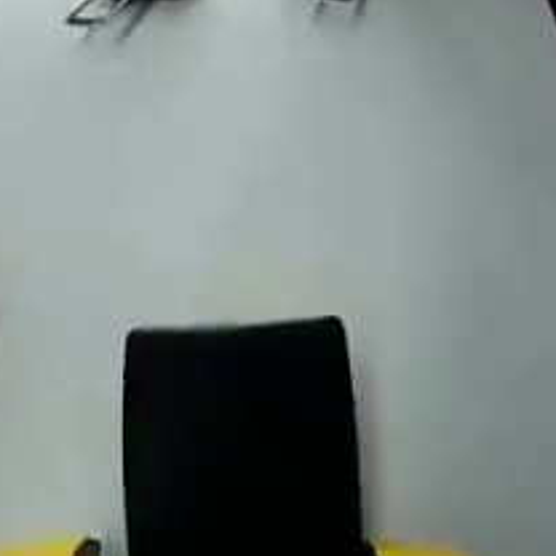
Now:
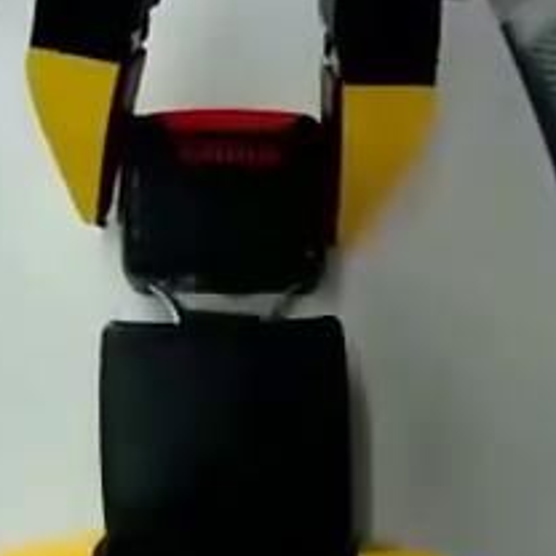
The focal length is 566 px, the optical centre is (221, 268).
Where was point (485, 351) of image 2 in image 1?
[534, 386]
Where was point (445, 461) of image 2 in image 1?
[481, 479]
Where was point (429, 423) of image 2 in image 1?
[472, 440]
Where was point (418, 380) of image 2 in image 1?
[468, 399]
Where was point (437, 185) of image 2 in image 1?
[510, 235]
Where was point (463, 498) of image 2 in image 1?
[494, 519]
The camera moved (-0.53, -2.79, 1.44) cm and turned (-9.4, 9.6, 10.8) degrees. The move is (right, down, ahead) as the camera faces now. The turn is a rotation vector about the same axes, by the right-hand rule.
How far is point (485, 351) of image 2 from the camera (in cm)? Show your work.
In image 1: (534, 386)
Lens distortion: too large to triangulate
Estimated depth ≈ 13.8 cm
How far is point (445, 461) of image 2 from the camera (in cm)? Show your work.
In image 1: (481, 479)
Lens distortion: too large to triangulate
Estimated depth ≈ 12.8 cm
